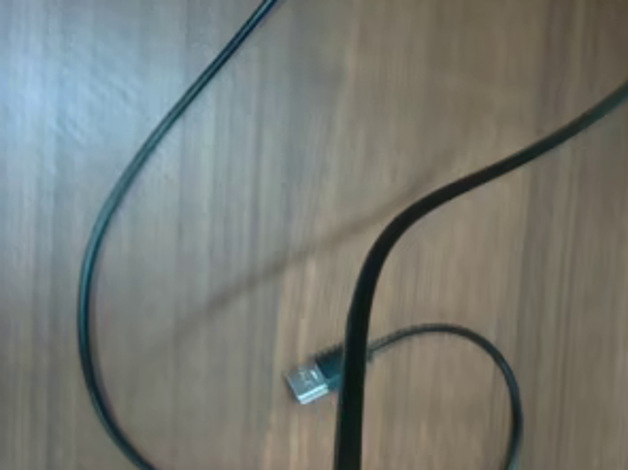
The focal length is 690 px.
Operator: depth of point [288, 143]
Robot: About 268 mm
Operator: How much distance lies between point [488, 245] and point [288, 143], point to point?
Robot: About 100 mm
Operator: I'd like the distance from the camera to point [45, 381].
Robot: About 241 mm
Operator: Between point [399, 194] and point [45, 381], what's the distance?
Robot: About 151 mm
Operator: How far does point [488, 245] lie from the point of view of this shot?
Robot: About 301 mm
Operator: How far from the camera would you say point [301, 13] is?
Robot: About 270 mm
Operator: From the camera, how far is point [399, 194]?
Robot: About 285 mm
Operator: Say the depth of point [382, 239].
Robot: About 278 mm
